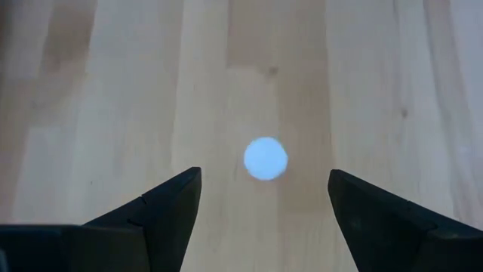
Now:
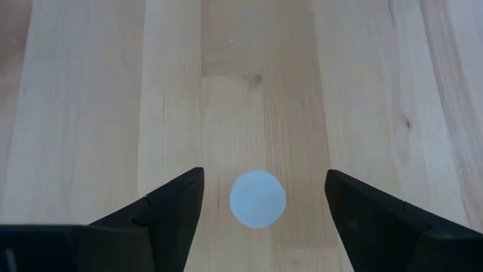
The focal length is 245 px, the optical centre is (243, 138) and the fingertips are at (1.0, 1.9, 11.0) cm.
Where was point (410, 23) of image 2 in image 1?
[413, 22]
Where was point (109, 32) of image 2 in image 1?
[155, 32]
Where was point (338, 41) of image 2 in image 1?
[345, 39]
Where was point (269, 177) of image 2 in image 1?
[275, 145]
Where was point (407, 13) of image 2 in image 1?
[410, 13]
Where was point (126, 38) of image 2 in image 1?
[168, 36]
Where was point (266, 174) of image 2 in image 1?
[273, 140]
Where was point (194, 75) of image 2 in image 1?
[220, 68]
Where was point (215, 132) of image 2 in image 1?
[235, 116]
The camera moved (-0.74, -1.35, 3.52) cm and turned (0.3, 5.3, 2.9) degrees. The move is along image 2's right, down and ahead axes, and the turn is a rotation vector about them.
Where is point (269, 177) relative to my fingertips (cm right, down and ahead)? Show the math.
Same point in image 1: (275, 145)
Lens distortion: small
Corrected for the turn = (275, 145) rotated by (-0.3, -5.3, -2.9) degrees = (253, 145)
Disparity in y = 145 - 177 = -32 px
Pixels from centre = 145 - 138 = 7 px
Depth = (focal length * move down - pixels from centre * move ahead) / disparity = (245 * (-1.35) - 7 * 3.52) / (-32) = (-330.75 - 24.64) / (-32) = -355.39 / (-32) = 11.1 cm
Right of the camera = (x - centre x) * depth / focal length = (269 - 243) * 11.1 / 245 = 1.2 cm
Down from the camera = (y - centre y) * depth / focal length = (177 - 138) * 11.1 / 245 = 1.8 cm
From the fingertips = (right, down, depth) - fingertips = (1.2, 1.8, 11.1) - (1.0, 1.9, 11.0) = (0.2, -0.1, 0.1) cm
Would the fingertips close on that exact spot? yes
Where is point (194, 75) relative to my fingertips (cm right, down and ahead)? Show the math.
Same point in image 1: (220, 68)
Lens distortion: small
Corrected for the turn = (220, 68) rotated by (-0.3, -5.3, -2.9) degrees = (193, 70)
Disparity in y = 70 - 75 = -5 px, too small to triangulate
Depth: about 19.3 cm
Right of the camera = (x - centre x) * depth / focal length = (194 - 243) * 19.3 / 245 = -3.9 cm
Down from the camera = (y - centre y) * depth / focal length = (75 - 138) * 19.3 / 245 = -5.0 cm
From the fingertips = (right, down, depth) - fingertips = (-3.9, -5.0, 19.3) - (1.0, 1.9, 11.0) = (-4.9, -6.9, 8.3) cm
Would the fingertips close on that exact spot? no
